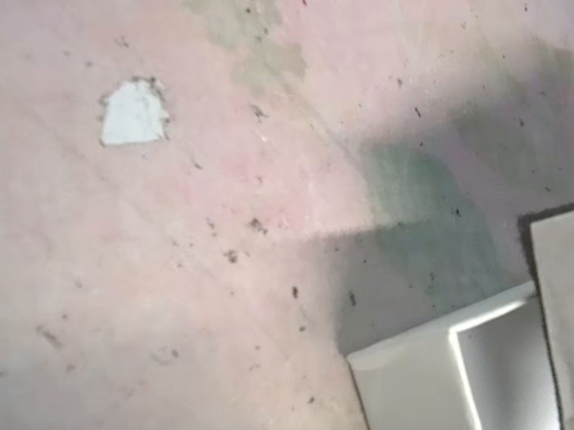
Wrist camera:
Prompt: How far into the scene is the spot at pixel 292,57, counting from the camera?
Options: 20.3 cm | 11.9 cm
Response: 11.9 cm

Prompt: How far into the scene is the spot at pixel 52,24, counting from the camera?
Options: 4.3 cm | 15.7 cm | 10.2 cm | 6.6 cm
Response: 10.2 cm

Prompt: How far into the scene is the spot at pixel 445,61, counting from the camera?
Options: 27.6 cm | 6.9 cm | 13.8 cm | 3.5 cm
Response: 13.8 cm

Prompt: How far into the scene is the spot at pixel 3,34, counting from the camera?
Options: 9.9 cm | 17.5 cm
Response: 9.9 cm

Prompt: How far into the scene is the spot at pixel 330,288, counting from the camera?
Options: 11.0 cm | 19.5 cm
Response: 11.0 cm

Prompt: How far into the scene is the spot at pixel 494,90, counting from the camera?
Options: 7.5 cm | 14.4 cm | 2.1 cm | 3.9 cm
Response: 14.4 cm

